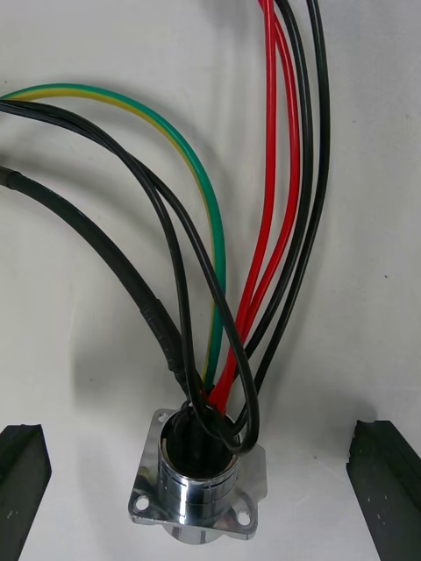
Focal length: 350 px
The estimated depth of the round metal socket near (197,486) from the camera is 3 in.
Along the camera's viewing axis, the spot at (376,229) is 3 in out.
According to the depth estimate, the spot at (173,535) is 3 in from the camera.
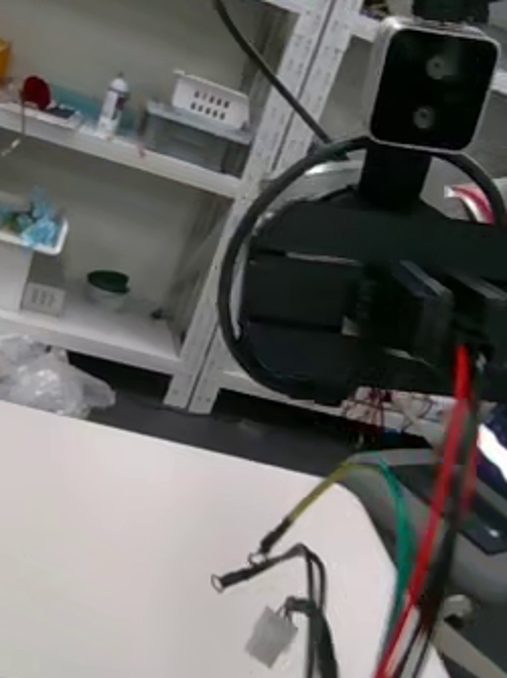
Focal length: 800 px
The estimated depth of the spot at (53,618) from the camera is 26 in.
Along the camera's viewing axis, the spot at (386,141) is 12 in out.
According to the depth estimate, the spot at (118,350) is 120 in from the camera.
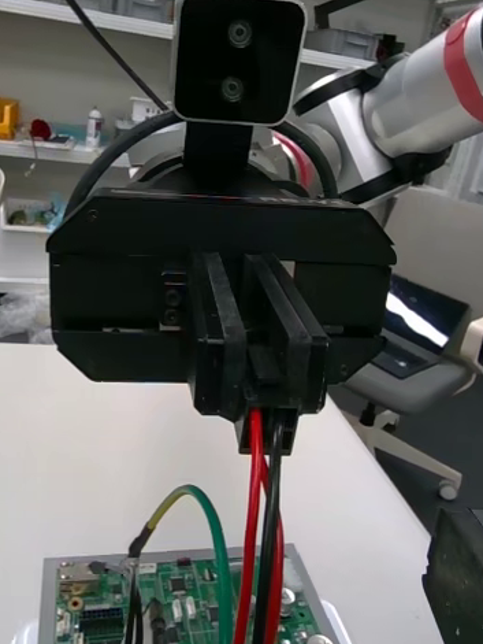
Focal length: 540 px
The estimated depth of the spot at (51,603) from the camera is 14 in.
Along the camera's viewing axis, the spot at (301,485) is 29 in out.
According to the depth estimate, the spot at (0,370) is 34 in from the camera.
